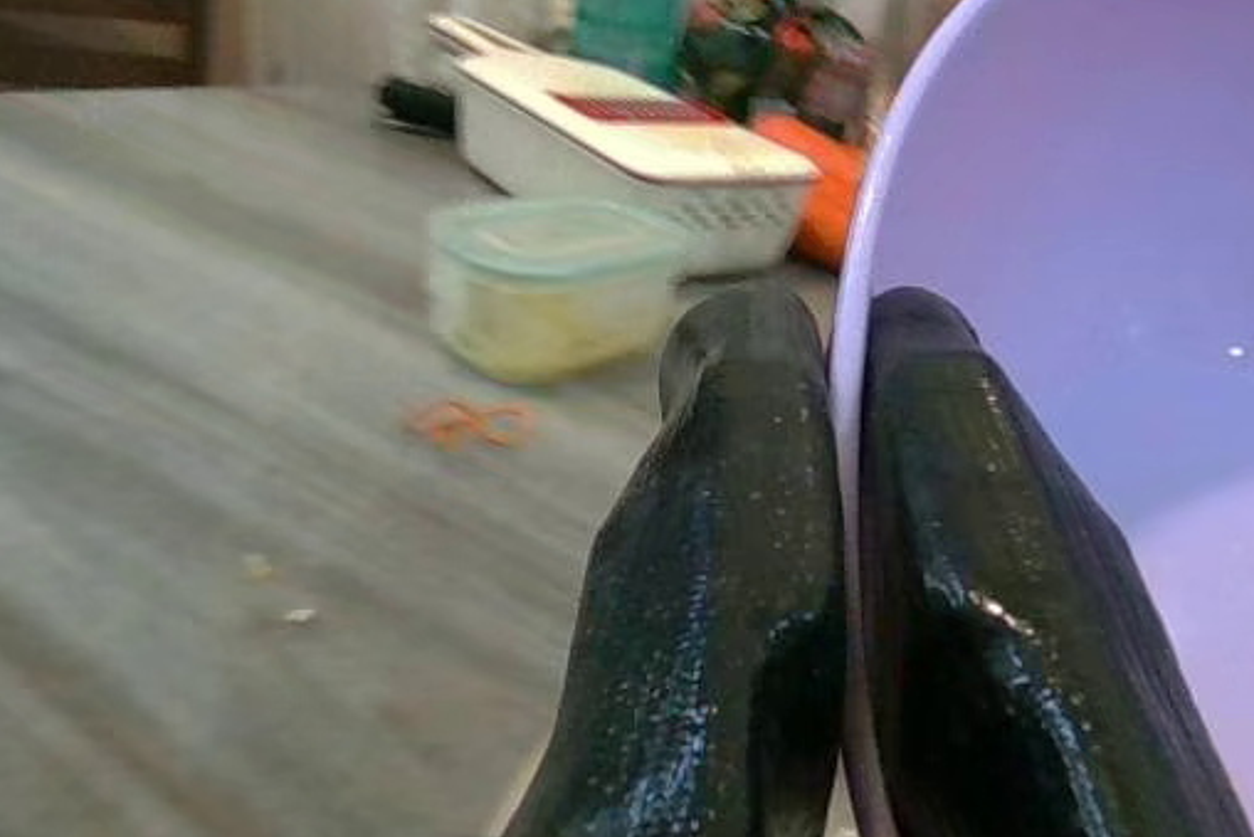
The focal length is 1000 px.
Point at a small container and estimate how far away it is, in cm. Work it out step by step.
Pixel: (544, 290)
Endpoints: (430, 290), (672, 290)
Apparent span = 672 - 430 = 242 px
Physical span ~ 8.1 cm
Distance = focal length * physical span / apparent span = 1000 * 8.1 / 242 = 33.5 cm
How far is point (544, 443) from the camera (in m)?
0.302
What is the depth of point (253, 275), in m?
0.378
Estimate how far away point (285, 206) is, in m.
0.452
